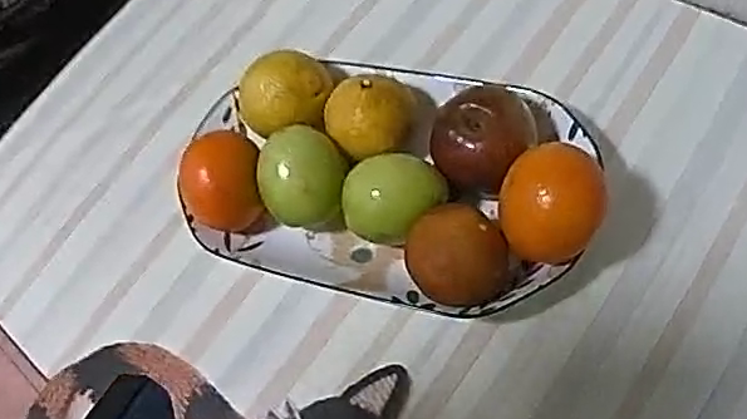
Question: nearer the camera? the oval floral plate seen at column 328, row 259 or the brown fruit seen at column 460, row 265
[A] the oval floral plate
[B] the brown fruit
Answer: B

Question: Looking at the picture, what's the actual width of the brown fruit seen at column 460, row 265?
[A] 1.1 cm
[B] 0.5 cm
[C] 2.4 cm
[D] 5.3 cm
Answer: D

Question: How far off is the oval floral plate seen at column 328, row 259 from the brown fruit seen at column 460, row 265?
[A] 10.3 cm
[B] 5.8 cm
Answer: A

